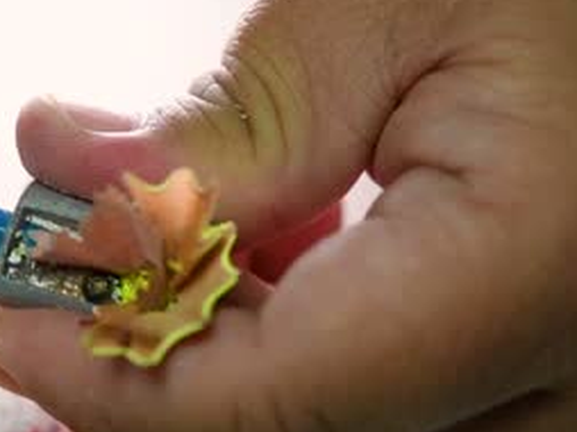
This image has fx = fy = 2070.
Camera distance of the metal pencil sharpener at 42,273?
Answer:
Roughly 12.0 in from the viewpoint.
